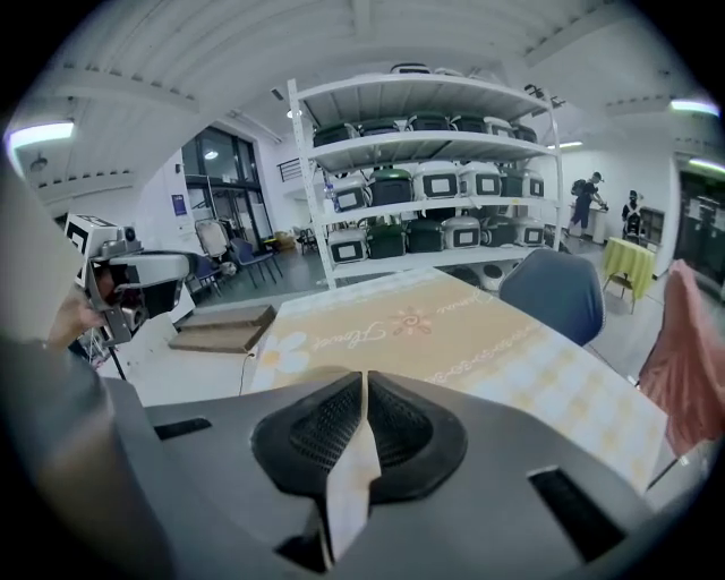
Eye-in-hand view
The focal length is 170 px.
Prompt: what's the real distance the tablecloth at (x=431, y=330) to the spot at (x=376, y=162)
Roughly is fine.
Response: About 1.5 metres.

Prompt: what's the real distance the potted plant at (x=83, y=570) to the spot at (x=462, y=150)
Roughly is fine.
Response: This photo doesn't show any potted plant.

